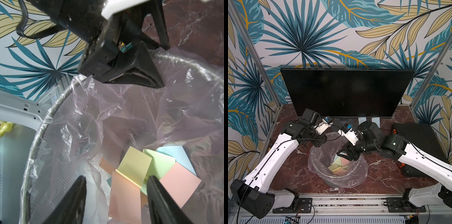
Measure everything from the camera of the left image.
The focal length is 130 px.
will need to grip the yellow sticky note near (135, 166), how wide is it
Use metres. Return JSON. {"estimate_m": 0.052}
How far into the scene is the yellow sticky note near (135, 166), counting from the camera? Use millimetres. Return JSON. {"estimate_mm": 252}
